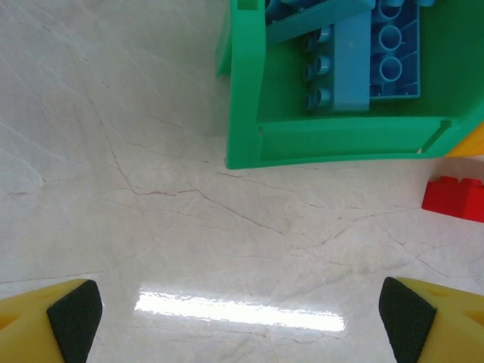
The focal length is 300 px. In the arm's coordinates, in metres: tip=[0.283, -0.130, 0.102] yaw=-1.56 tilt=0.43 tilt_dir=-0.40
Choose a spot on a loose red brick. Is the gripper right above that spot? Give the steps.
Loose red brick: pixel (454, 198)
Where the gripper would land: (212, 233)
Gap right in the image ~ 0.142 m
Gap up in the image ~ 0.019 m
Image right, in the arm's axes = (cos(yaw), sin(yaw)) = (cos(-1.56), sin(-1.56)) = (0.011, -1.000)
Image up, in the arm's axes = (-sin(yaw), cos(yaw)) = (1.000, 0.011)
Move = gap right * image right + gap up * image up = 0.142 * (0.011, -1.000) + 0.019 * (1.000, 0.011) = (0.021, -0.142) m
Target = tip + move = (0.283, -0.130) + (0.021, -0.142) = (0.304, -0.272) m
Distance to move = sqrt(0.021**2 + (-0.142)**2) = 0.144 m
Lined up (within 0.02 m)? 0.144 >= 0.02, so no
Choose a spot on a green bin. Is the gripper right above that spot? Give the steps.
Green bin: pixel (340, 139)
Where the gripper would land: (212, 233)
Gap right in the image ~ 0.058 m
Gap up in the image ~ 0.052 m
Image right, in the arm's axes = (cos(yaw), sin(yaw)) = (cos(-1.56), sin(-1.56)) = (0.011, -1.000)
Image up, in the arm's axes = (-sin(yaw), cos(yaw)) = (1.000, 0.011)
Move = gap right * image right + gap up * image up = 0.058 * (0.011, -1.000) + 0.052 * (1.000, 0.011) = (0.053, -0.057) m
Target = tip + move = (0.283, -0.130) + (0.053, -0.057) = (0.336, -0.187) m
Distance to move = sqrt(0.053**2 + (-0.057)**2) = 0.078 m
Lined up (within 0.02 m)? 0.078 >= 0.02, so no
